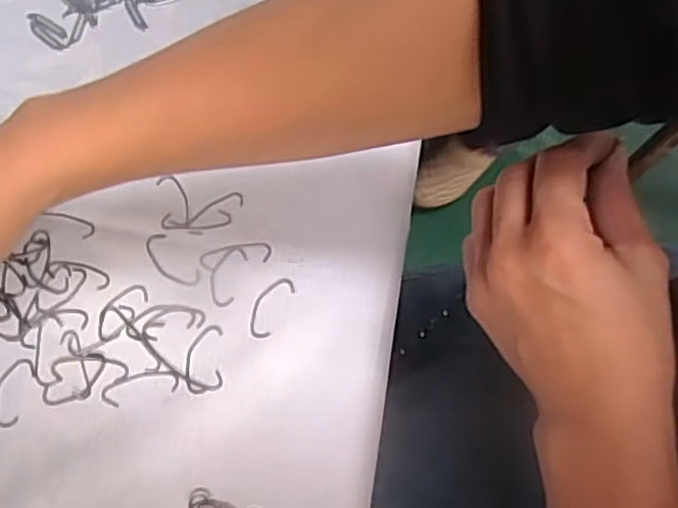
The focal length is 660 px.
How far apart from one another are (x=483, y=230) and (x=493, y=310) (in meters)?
0.039

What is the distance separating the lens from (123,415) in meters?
0.320

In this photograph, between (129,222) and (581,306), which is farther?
(129,222)

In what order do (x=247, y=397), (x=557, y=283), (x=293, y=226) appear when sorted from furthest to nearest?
(x=293, y=226) → (x=247, y=397) → (x=557, y=283)

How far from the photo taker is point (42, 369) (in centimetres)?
32.2

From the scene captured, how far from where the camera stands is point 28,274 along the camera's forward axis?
0.342 metres

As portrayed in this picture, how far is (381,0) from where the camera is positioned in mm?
253

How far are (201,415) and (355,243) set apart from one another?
133mm

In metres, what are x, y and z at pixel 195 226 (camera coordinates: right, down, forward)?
(-0.084, -0.016, 0.377)

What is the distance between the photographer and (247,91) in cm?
25.8

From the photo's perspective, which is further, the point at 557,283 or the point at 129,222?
the point at 129,222

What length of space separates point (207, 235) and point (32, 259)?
101 millimetres

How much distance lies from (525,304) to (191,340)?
166mm

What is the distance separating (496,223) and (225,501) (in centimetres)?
18.0

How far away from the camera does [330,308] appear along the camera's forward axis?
1.207 ft

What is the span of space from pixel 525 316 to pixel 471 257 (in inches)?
1.97

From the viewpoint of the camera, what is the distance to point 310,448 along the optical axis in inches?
13.05

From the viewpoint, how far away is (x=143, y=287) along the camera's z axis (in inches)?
13.96

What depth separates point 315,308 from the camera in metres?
0.367

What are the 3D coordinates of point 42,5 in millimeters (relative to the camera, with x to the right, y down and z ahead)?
(-201, -169, 426)

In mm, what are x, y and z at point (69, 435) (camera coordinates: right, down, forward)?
(-136, 92, 309)

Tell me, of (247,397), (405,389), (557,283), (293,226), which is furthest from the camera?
(405,389)

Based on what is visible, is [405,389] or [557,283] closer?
[557,283]
